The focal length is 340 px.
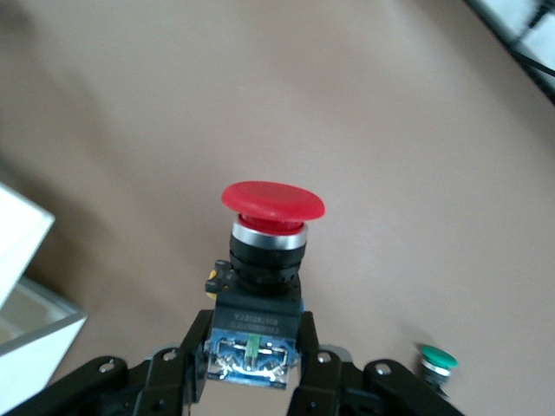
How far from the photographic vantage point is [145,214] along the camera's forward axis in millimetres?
415

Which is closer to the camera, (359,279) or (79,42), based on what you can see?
(359,279)

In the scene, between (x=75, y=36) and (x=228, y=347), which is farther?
(x=75, y=36)

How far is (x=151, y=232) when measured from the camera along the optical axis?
1.359ft

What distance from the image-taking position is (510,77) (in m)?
0.399

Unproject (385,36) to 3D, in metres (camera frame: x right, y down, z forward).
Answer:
(0.130, -0.212, 0.408)

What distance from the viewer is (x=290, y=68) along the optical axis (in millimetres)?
413

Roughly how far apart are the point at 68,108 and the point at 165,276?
0.248 meters

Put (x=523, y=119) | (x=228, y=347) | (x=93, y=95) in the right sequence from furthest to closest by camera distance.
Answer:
(x=93, y=95)
(x=523, y=119)
(x=228, y=347)

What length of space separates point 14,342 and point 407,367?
408mm

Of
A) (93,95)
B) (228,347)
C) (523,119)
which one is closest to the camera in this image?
(228,347)

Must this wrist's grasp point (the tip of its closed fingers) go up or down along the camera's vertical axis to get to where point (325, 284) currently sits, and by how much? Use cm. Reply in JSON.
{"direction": "down", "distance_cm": 3.0}

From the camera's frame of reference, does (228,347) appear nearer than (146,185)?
Yes

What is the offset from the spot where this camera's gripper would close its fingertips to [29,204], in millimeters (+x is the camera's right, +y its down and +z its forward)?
(-192, -64, 105)

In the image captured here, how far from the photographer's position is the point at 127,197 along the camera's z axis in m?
0.417

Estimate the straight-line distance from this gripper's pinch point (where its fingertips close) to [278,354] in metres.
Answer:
0.033

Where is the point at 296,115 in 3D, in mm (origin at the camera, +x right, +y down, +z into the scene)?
(20, -115, 410)

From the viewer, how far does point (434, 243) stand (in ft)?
1.302

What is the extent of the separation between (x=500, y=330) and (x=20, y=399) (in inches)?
21.84

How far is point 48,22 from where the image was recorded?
0.429 metres

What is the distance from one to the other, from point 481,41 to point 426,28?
68 millimetres

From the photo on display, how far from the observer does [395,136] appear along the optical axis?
15.89 inches

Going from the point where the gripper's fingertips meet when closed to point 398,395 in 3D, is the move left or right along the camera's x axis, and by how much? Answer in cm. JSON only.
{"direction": "right", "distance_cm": 4.5}

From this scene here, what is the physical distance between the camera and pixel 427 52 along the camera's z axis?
405 millimetres

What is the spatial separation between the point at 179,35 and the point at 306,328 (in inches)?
16.32

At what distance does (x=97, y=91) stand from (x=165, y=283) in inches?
10.18

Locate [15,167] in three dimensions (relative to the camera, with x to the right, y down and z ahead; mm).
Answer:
(-338, -53, 424)
